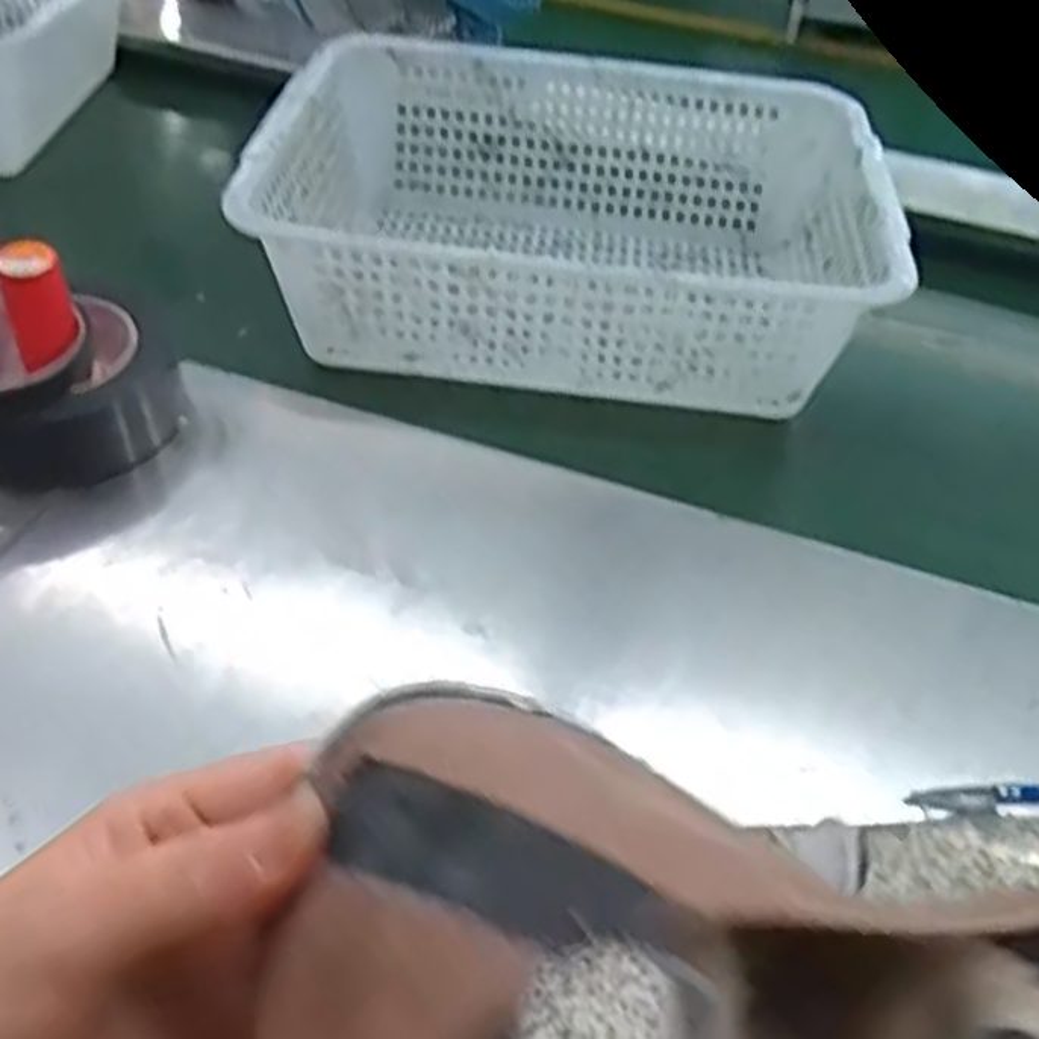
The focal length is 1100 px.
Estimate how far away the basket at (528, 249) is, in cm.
74.5
